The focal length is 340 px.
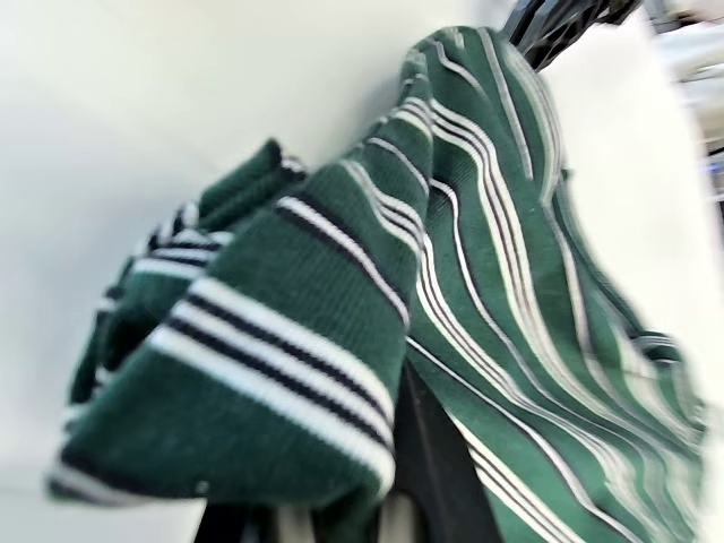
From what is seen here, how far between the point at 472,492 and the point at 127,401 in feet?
0.197

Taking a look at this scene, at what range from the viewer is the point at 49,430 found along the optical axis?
90mm

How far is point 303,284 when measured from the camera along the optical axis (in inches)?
2.38

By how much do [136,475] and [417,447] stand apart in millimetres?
46

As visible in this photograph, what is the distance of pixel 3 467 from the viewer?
0.277 ft

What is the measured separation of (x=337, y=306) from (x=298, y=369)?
0.042ft

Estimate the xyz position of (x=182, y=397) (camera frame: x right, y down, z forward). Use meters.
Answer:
(-0.030, 0.017, 0.059)

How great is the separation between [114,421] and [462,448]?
0.199ft

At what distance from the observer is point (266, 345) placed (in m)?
0.059

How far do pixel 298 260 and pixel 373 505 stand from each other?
43 millimetres

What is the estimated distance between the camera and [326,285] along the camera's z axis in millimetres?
62

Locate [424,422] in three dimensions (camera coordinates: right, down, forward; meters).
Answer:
(0.012, 0.022, 0.062)

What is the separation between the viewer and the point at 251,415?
0.190 ft

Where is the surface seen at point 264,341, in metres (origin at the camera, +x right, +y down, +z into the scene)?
(-0.016, 0.007, 0.059)

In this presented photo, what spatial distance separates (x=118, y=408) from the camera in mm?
57

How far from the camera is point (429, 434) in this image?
0.060m

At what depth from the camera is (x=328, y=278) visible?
6.2 centimetres
